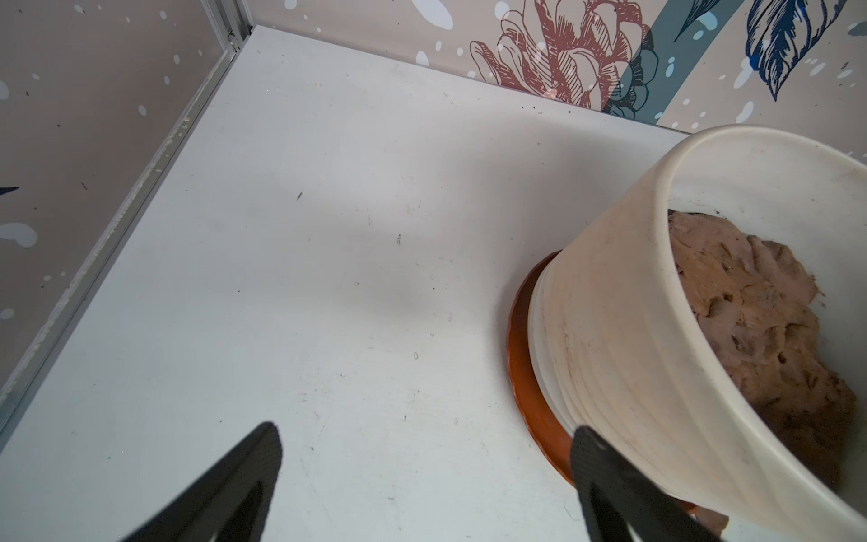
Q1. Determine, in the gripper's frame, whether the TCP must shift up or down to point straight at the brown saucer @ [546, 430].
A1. down

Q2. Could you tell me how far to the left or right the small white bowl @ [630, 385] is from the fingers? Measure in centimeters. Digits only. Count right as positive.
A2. 10.1

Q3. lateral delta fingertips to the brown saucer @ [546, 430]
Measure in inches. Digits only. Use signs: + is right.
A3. 3.8

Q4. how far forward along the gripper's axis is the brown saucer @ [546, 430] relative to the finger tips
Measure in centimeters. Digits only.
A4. 10.2

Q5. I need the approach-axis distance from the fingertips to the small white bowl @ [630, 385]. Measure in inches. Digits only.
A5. 1.9

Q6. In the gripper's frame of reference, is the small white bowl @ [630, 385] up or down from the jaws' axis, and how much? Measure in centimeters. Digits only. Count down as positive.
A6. 3.0

